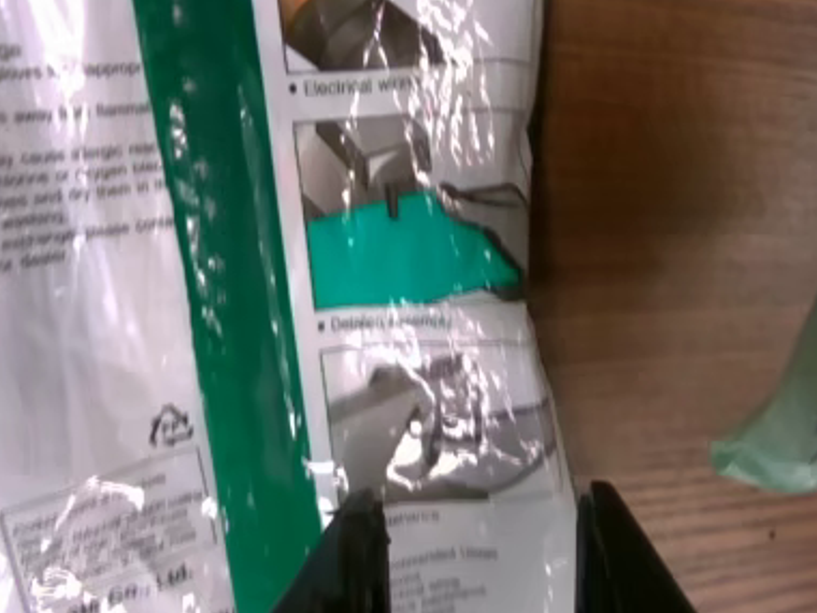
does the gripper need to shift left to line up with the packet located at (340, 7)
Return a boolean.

True

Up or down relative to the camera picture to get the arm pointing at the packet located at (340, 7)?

Up.

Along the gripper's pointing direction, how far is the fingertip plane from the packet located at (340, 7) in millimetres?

Approx. 70mm.

